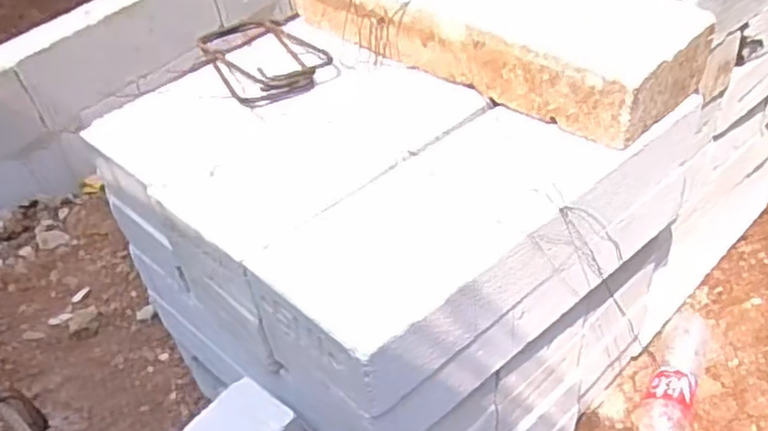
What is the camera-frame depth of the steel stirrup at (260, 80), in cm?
99.4
